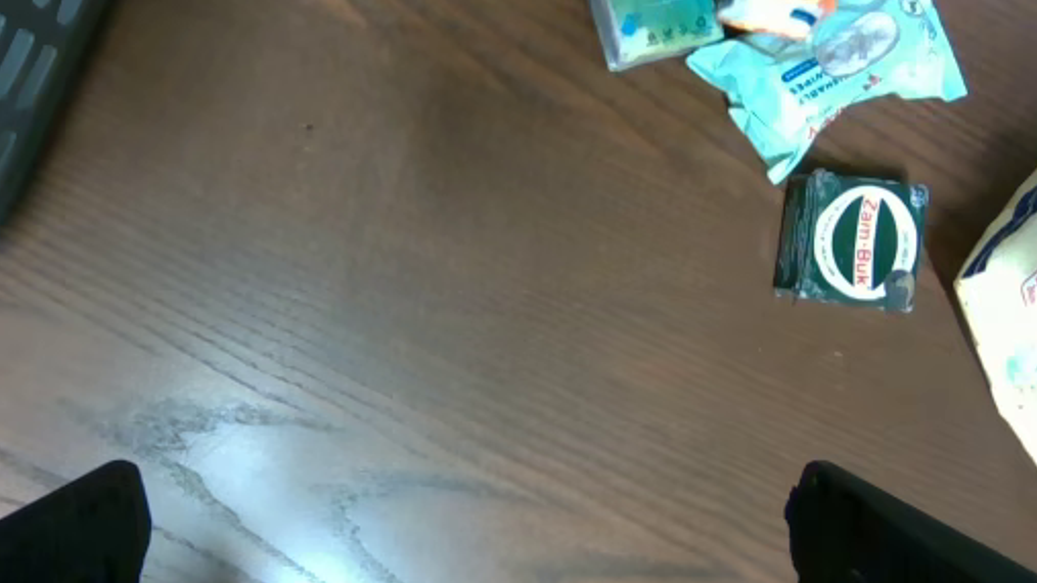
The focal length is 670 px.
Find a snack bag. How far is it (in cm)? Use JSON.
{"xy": [878, 52], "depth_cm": 30.5}
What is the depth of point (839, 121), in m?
0.344
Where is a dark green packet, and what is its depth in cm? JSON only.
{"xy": [851, 221], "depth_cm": 32.2}
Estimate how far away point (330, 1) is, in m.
0.311
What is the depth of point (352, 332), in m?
0.318
